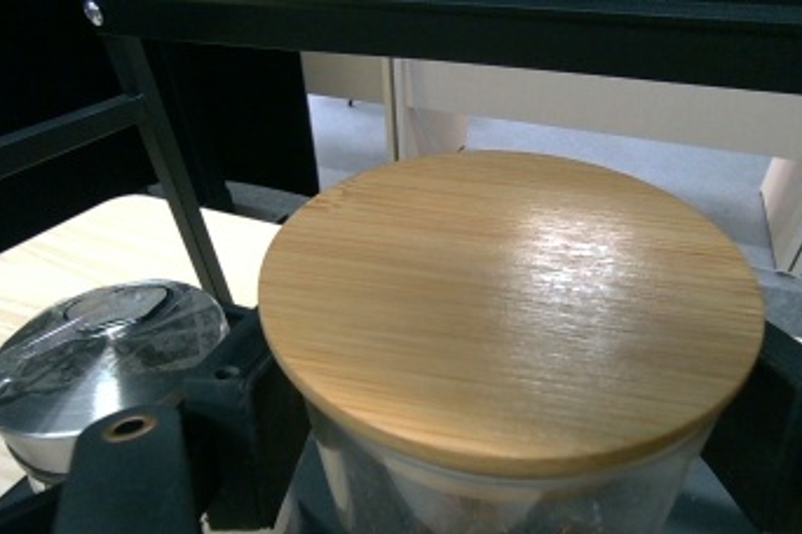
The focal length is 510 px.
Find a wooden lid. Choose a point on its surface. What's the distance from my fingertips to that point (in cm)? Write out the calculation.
Where the fingertips would meet: at (485, 320), depth ≈ 11.2 cm
Wooden lid: at (512, 305), depth ≈ 5.6 cm
Ahead = object depth - fingertip depth = 5.6 - 11.2 = -5.6 cm
Right of the fingertips ≈ -0.1 cm
Down from the fingertips ≈ -0.6 cm
Straight-line distance = √(ahead² + right² + down²) = √((-5.6)² + (-0.1)² + (-0.6)²) = 5.6 cm
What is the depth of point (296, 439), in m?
0.083
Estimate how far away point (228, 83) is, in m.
1.258
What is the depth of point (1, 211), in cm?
87.8
